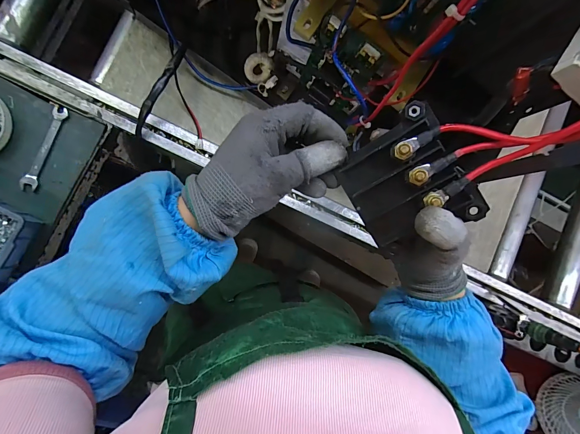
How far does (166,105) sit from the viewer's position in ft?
1.577

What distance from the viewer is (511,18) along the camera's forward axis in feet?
0.875

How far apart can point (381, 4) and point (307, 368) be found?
360 millimetres

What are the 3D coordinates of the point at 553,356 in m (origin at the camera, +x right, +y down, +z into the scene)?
(0.507, 0.268, 0.599)

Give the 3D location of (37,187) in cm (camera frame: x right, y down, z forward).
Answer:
(-35.3, -4.1, 43.4)

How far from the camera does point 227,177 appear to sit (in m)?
0.222

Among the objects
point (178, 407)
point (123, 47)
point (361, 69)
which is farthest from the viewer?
point (123, 47)

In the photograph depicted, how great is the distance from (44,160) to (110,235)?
0.318 meters

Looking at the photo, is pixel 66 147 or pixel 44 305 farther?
pixel 66 147

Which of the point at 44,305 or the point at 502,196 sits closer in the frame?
the point at 44,305

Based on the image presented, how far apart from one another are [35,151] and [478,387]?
59.7 centimetres

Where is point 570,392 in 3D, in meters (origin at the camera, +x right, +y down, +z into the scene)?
(0.699, 0.439, 0.776)

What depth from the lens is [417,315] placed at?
0.297 meters

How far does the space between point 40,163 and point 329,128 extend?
0.421 metres

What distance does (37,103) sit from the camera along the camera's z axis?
1.442 ft

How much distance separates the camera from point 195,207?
0.221m

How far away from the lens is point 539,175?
0.578m

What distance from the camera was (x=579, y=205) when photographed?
2.061ft

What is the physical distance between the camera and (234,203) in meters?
0.224

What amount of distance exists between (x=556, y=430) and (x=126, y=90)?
1.196m

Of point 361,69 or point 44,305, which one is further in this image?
point 361,69

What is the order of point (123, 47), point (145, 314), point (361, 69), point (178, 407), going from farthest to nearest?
point (123, 47)
point (361, 69)
point (145, 314)
point (178, 407)

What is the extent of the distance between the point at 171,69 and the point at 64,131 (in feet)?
0.569
